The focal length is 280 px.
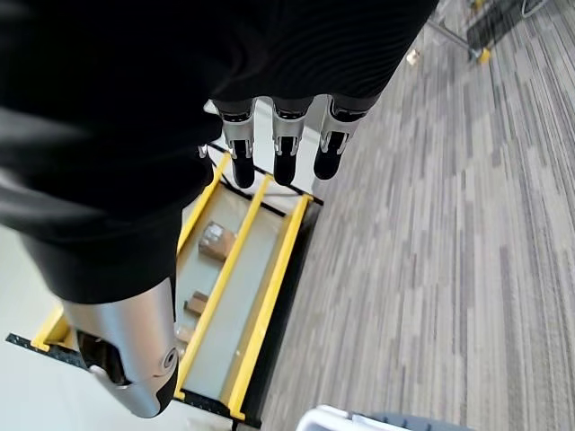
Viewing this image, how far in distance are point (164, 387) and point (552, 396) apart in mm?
676

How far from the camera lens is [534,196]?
657 mm

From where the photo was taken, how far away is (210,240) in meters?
1.903

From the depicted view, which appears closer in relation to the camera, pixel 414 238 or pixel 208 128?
pixel 208 128

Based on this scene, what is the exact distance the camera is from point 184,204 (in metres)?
0.074

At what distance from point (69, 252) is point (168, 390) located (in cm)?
8.7

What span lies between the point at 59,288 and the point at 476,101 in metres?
1.281

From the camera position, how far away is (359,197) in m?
1.516

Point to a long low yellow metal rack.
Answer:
(243, 287)

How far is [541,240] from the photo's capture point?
0.602m

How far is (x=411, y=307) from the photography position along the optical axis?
87.4cm

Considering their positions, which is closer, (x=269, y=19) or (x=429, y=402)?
(x=269, y=19)

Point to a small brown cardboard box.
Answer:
[214,241]

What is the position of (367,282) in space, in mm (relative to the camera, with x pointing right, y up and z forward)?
(372, -213, 1136)

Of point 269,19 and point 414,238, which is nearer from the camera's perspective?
point 269,19

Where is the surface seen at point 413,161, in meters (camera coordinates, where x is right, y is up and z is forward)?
(0.583, 0.285, 1.188)

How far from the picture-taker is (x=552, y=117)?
27.40 inches

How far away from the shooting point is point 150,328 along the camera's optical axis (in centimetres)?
9.4

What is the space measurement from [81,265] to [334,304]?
1310 mm
